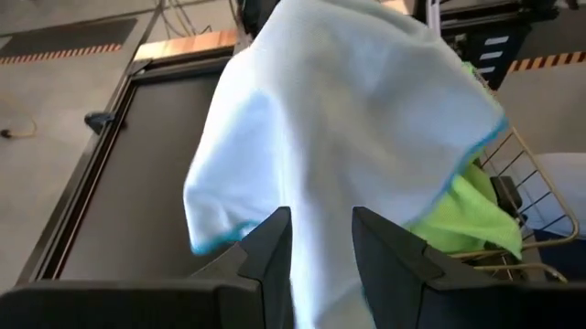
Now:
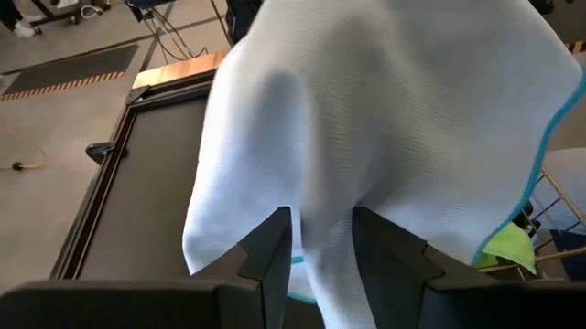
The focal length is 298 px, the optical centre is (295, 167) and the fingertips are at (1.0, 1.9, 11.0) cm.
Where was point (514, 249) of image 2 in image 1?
[503, 235]
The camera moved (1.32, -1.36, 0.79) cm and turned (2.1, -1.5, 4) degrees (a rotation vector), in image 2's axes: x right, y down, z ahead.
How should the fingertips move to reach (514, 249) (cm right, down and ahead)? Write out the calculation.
Match in image 1: (503, 235)
Lens distortion: small, but there's too little parallax to triangulate reliably
Depth ≈ 27.7 cm
Right of the camera ≈ 20.6 cm
Down from the camera ≈ 7.8 cm
Offset = (right, down, depth) − fingertips = (20.6, 7.8, 27.7) − (1.0, 1.9, 11.0) = (19.6, 5.9, 16.7) cm
Is that point where the fingertips would close? no
